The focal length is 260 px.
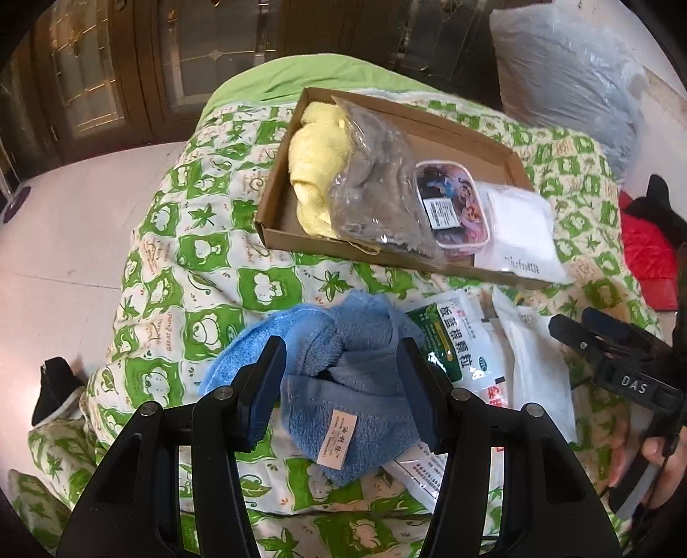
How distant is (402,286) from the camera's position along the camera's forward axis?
21.0 centimetres

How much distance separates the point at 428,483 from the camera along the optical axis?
5.37 inches

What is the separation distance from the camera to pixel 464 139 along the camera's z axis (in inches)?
11.31

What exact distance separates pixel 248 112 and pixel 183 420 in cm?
36.9

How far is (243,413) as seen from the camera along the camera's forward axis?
70mm

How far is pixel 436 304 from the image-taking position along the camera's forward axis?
19.1 cm

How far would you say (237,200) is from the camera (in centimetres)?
20.6

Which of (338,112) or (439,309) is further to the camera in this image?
(338,112)

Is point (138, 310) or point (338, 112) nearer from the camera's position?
point (138, 310)

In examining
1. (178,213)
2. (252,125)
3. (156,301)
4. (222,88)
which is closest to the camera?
(156,301)

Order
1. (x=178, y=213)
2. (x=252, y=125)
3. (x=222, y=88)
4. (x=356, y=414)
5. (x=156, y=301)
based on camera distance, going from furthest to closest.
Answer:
(x=222, y=88), (x=252, y=125), (x=178, y=213), (x=156, y=301), (x=356, y=414)

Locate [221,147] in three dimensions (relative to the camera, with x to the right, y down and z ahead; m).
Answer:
(-0.133, -0.150, 0.249)

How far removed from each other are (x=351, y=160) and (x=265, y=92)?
0.844 feet

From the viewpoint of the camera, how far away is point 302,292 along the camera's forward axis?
187 millimetres

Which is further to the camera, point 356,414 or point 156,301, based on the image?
point 156,301

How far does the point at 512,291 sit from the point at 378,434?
7.42 inches

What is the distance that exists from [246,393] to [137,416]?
0.040 m

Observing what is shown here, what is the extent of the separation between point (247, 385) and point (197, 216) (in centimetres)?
17.3

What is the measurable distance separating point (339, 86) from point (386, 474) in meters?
0.450

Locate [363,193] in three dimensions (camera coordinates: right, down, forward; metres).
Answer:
(0.017, -0.066, 0.190)

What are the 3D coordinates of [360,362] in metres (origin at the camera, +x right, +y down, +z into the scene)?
(0.011, 0.047, 0.147)

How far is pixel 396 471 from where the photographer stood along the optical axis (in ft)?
0.460

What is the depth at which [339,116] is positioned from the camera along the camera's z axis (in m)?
0.208
